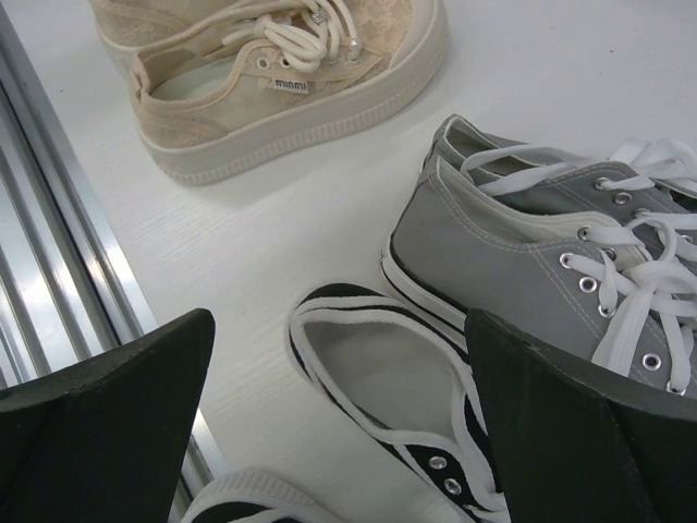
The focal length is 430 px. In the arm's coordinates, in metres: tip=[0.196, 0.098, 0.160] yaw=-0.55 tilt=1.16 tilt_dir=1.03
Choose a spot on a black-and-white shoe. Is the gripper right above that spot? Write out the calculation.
Black-and-white shoe: pixel (370, 372)
Spot straight below the gripper: (346, 356)
Offset right in the picture ≈ 0.016 m
Offset up in the picture ≈ -0.011 m
Picture right, in the arm's axes = (cos(yaw), sin(yaw)) = (cos(-0.55), sin(-0.55)) = (0.853, -0.523)
Picture up, in the arm's axes = (-sin(yaw), cos(yaw)) = (0.523, 0.853)
Move = offset right × picture right + offset up × picture up = 0.016 × (0.853, -0.523) + (-0.011) × (0.523, 0.853) = (0.008, -0.018) m
Target = tip + move = (0.196, 0.098) + (0.008, -0.018) = (0.204, 0.080) m
Distance to move = √(0.008² + (-0.018)²) = 0.01970 m
Lined up (within 0.02 m)? 0.01970 < 0.02, so yes
